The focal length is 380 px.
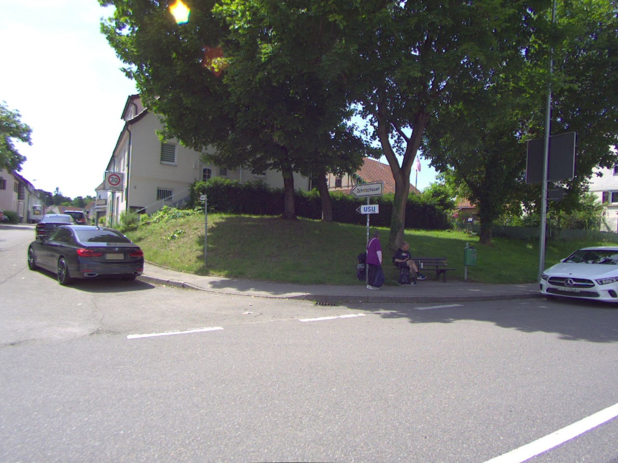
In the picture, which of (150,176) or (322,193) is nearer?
(322,193)

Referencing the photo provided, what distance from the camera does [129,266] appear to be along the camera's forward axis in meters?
10.1

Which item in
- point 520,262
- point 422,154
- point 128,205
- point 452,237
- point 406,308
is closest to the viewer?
point 406,308

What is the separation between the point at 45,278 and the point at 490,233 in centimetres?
2357

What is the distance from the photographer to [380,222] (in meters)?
25.2

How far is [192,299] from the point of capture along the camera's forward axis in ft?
28.0

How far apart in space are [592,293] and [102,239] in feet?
39.1

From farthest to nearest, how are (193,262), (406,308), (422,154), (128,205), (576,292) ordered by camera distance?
(422,154)
(128,205)
(193,262)
(576,292)
(406,308)

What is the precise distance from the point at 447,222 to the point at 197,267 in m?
20.1

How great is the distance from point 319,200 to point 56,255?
13.2 meters

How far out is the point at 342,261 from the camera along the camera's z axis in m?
13.2

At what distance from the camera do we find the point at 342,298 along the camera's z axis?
370 inches

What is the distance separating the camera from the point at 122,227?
1877 centimetres

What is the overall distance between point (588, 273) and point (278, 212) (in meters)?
12.8

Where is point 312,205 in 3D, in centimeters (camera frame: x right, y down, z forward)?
(21, -154, 2327)

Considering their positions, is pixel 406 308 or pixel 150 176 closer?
pixel 406 308

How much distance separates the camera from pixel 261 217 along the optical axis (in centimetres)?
1848

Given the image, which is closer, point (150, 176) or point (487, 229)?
point (487, 229)

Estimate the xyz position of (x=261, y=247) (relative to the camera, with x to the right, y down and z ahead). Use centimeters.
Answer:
(-180, 57, 1418)

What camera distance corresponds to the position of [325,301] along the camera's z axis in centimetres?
929

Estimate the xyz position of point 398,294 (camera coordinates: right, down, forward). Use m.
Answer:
(2.24, 1.53, 9.60)

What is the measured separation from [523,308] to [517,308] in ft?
0.46

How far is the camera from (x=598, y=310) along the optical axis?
846 centimetres
